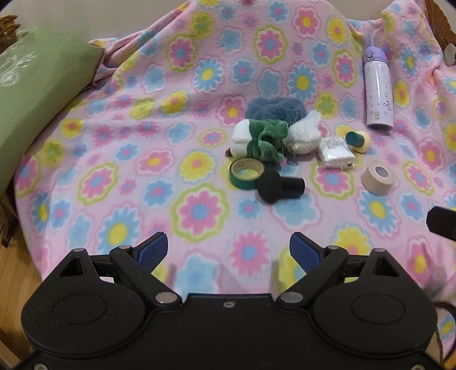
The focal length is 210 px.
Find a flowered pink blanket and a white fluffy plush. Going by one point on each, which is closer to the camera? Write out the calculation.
Flowered pink blanket: pixel (128, 148), depth ≈ 33.1 cm
White fluffy plush: pixel (303, 132), depth ≈ 27.7 cm
Compare the depths: 27.7 < 33.1
Answer: white fluffy plush
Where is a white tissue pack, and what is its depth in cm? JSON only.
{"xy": [336, 152], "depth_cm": 27.5}
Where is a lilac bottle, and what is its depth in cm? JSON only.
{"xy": [378, 88], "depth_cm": 32.4}
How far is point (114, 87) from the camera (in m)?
0.39
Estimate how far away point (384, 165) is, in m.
0.25
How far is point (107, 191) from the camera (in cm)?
26.5
